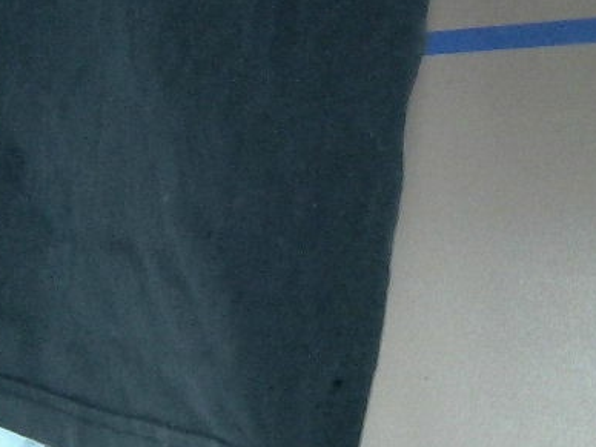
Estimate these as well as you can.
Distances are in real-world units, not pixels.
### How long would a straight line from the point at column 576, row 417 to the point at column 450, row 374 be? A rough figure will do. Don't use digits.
fifty-nine millimetres

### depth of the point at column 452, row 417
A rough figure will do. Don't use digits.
three hundred forty-nine millimetres

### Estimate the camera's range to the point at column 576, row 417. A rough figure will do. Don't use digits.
three hundred thirty-three millimetres

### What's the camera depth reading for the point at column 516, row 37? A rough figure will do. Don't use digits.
three hundred three millimetres

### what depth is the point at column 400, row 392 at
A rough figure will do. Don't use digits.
three hundred fifty-three millimetres

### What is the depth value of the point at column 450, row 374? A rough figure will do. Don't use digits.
three hundred forty-four millimetres

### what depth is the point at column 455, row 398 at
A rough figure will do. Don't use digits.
three hundred forty-six millimetres

